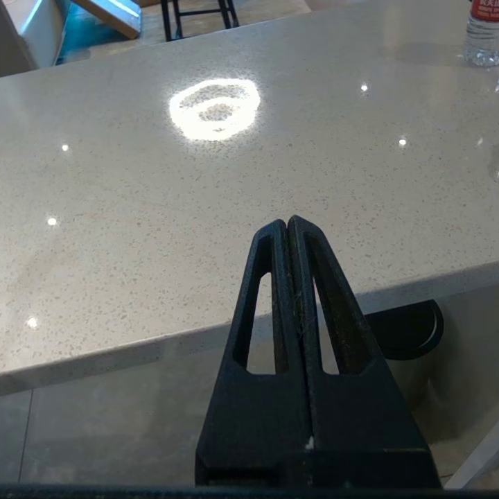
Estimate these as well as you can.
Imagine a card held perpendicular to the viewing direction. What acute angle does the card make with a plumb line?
approx. 49 degrees
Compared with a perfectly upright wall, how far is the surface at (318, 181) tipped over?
approx. 90 degrees
